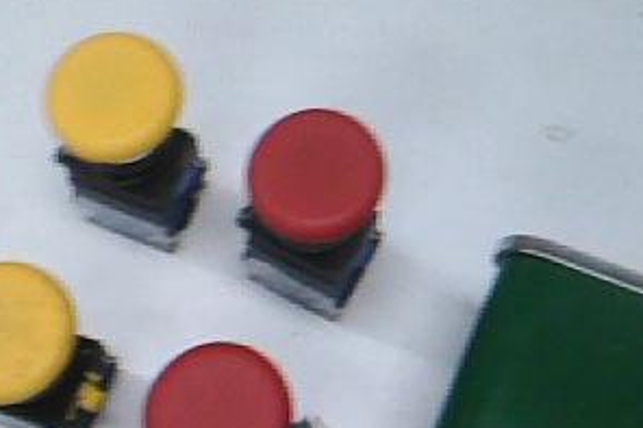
**To crop the yellow button @ (118, 85) out of the photo while keeping the red button @ (316, 164), which edge should you trim from: top or bottom?**
Top.

**Coming at the red button @ (316, 164) from the side opposite the yellow button @ (118, 85): is that the left or right in the camera image?**
Right.

**If x-coordinates increased from the right edge toward the left edge, would the yellow button @ (118, 85) have a higher x-coordinate than the red button @ (316, 164)?**
Yes.

**If the image is revealed gradually from the bottom up, which of the yellow button @ (118, 85) or the red button @ (316, 164) appears first?**
The red button.

